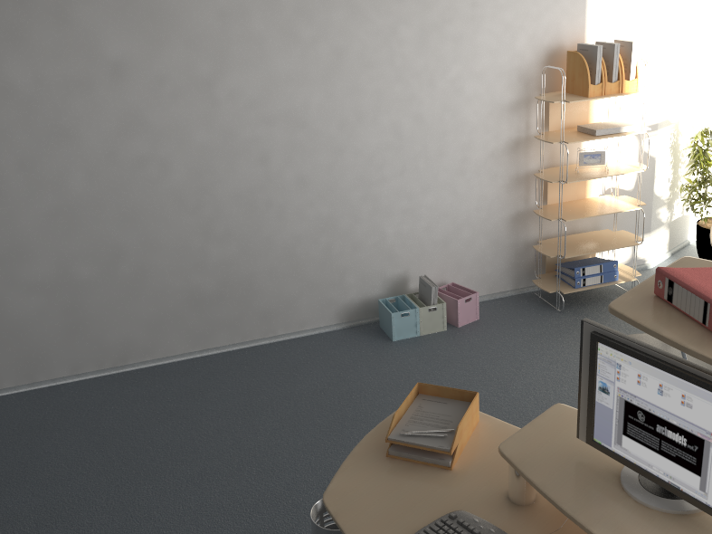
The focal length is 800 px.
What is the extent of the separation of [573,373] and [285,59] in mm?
2430

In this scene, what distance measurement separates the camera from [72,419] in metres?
4.42

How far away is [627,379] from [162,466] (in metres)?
2.58

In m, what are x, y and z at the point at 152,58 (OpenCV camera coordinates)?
(-1.12, -1.15, 4.40)

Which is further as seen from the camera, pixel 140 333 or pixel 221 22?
pixel 140 333

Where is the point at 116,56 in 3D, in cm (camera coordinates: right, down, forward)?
(-131, -115, 434)

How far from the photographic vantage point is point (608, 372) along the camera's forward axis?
215 centimetres

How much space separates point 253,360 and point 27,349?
1.34 meters

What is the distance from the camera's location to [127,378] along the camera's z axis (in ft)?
15.8

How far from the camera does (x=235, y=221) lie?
485cm

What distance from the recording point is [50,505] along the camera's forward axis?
12.2ft

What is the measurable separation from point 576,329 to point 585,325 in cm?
298

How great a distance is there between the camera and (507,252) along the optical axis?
18.1 feet

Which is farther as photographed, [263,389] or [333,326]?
[333,326]

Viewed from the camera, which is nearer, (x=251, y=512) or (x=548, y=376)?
(x=251, y=512)

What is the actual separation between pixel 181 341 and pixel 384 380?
1328mm

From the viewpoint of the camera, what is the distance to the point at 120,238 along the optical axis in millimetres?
4669

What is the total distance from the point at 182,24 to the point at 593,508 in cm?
340

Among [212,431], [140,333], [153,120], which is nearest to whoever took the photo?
[212,431]

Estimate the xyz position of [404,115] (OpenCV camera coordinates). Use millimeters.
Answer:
(302, -937, 4965)

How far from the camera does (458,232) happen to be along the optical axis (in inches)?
211

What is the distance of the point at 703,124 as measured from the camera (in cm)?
609

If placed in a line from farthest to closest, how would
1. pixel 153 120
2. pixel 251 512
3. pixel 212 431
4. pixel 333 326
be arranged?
pixel 333 326 > pixel 153 120 > pixel 212 431 > pixel 251 512
